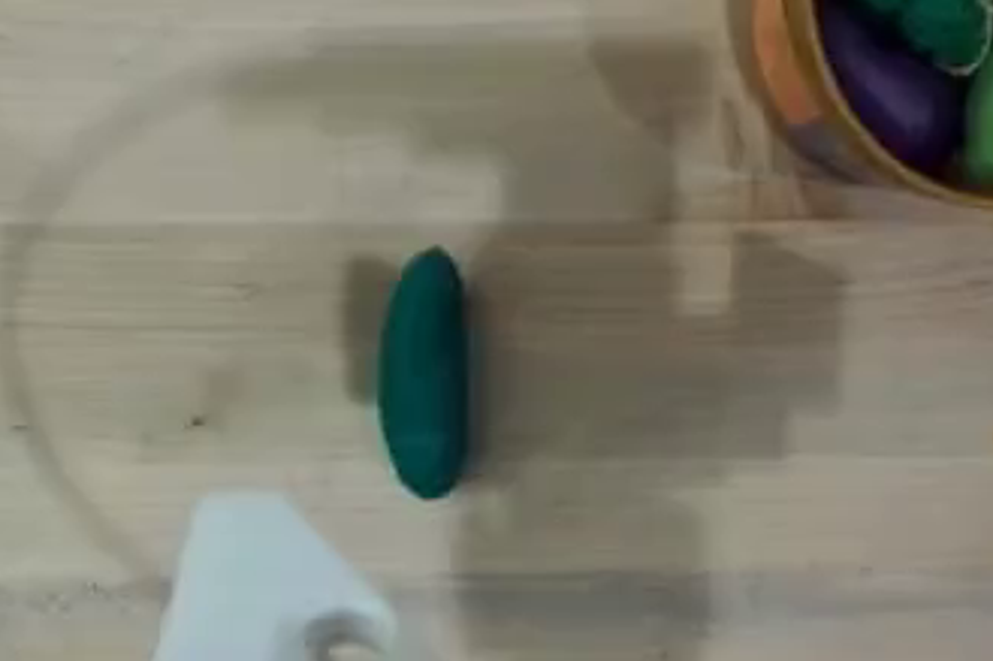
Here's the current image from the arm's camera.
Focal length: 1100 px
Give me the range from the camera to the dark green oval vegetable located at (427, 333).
39.2 centimetres

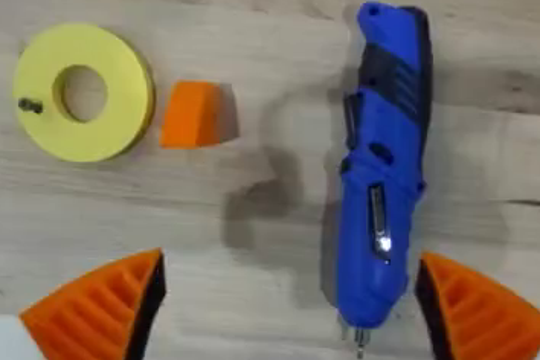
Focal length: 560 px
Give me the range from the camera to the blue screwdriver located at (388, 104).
34.2 centimetres

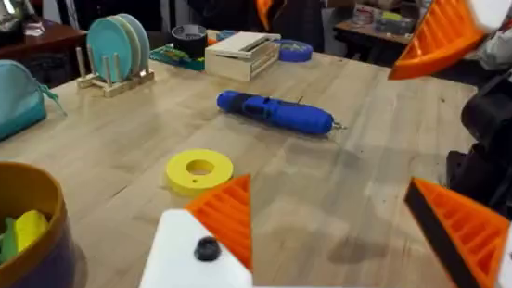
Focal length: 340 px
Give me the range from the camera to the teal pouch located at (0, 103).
48.4 centimetres

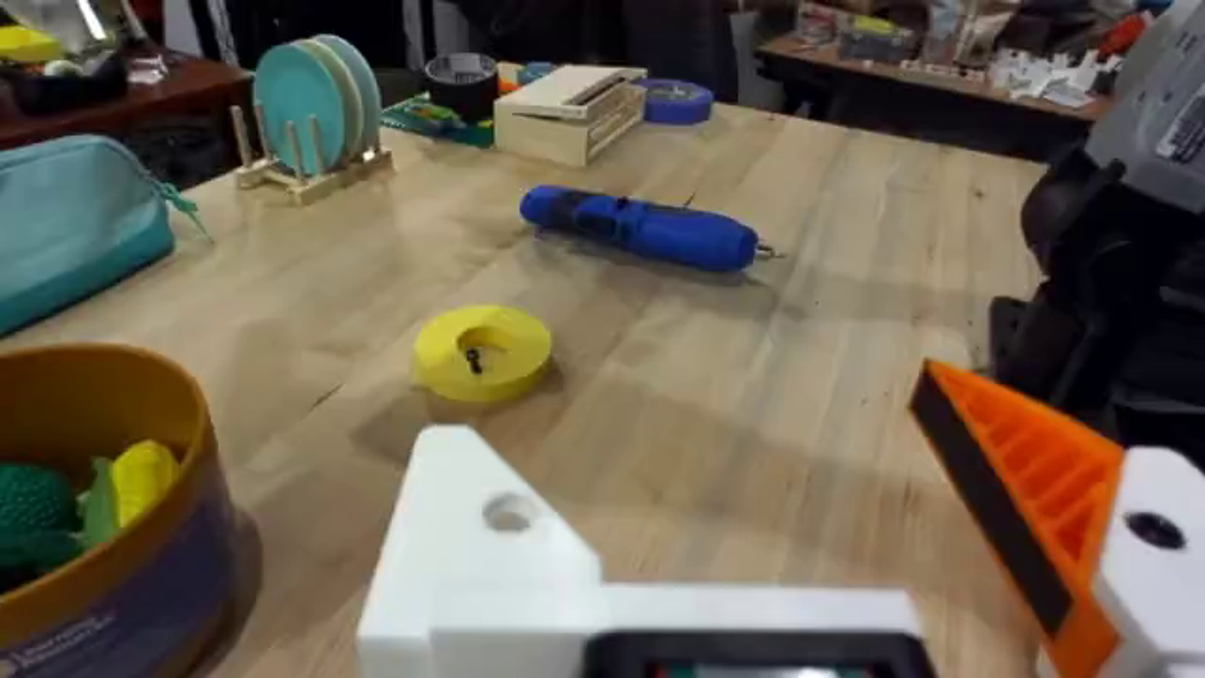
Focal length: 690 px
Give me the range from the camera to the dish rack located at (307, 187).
63.2 centimetres

